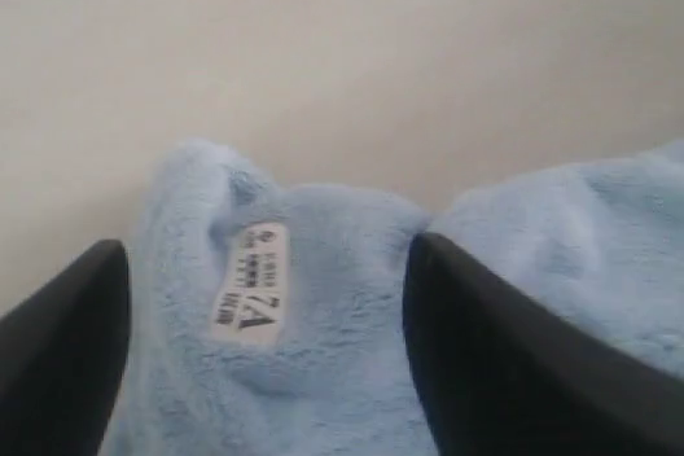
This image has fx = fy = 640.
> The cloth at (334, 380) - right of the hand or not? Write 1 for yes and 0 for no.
1
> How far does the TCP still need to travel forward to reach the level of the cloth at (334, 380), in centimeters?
~4.3 centimeters
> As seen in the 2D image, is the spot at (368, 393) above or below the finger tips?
below
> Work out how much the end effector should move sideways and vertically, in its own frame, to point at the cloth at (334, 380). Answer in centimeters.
right: 1.7 centimeters, down: 5.3 centimeters
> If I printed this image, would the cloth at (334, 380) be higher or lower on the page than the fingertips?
lower
